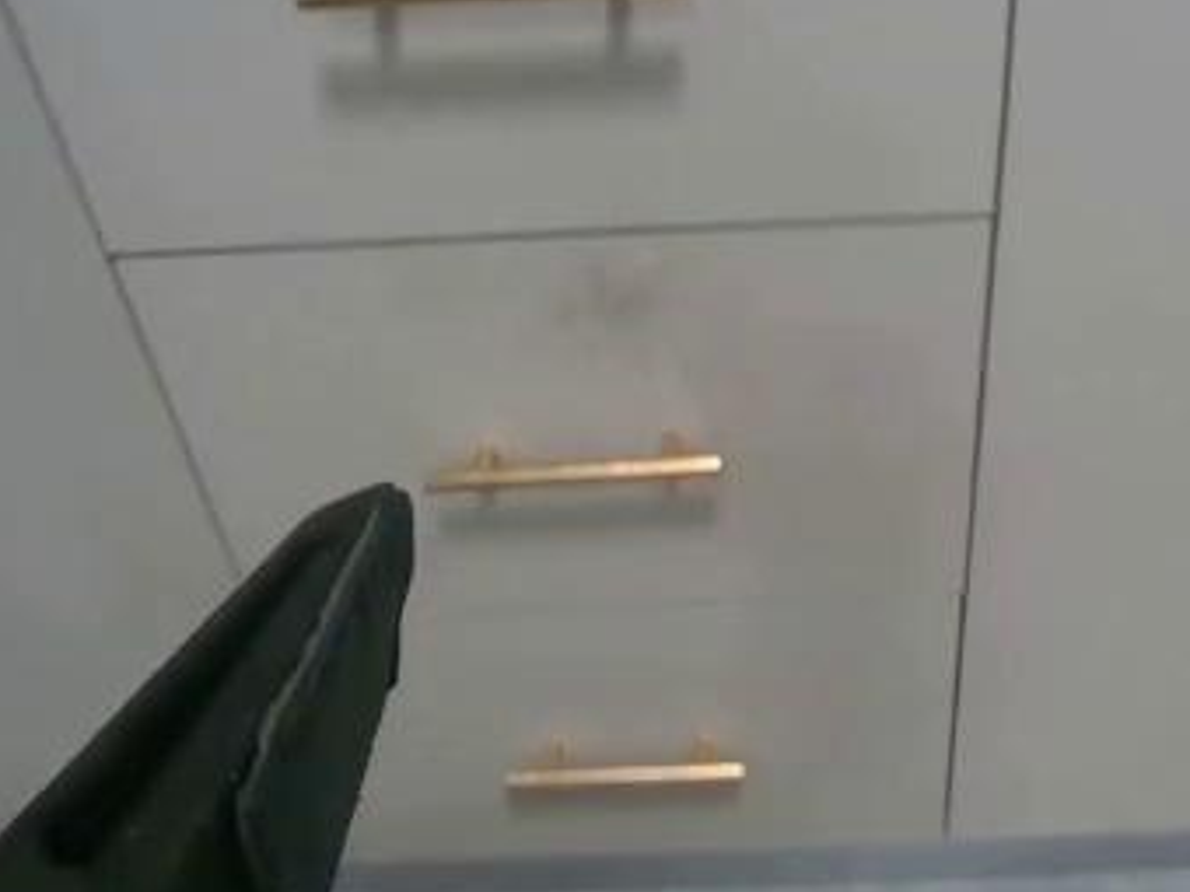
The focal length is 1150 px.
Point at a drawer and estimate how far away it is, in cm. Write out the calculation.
Position in the image: (785, 92)
Opposite edges: (47, 87), (999, 87)
Size in the image = 999 - 47 = 952 px
Physical size ~ 41.1 cm
Distance from the camera = focal length * physical size / size in the image = 1150 * 41.1 / 952 = 49.6 cm
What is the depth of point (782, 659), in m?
0.74
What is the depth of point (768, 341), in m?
0.59
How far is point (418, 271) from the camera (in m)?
0.55
